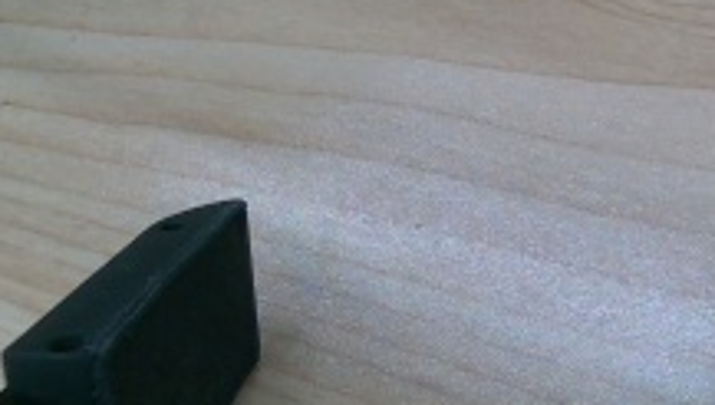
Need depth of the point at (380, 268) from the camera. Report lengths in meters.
Roughly 0.141 meters from the viewpoint.
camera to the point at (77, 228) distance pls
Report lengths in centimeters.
The point at (77, 228) sits about 15.5 centimeters away.
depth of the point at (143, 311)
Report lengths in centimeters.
The camera is 7.3 centimeters from the point at (143, 311).
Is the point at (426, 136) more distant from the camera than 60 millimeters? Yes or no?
yes
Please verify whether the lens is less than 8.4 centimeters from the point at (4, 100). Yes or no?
no
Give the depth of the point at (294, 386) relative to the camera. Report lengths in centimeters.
It's about 13.3 centimeters away.
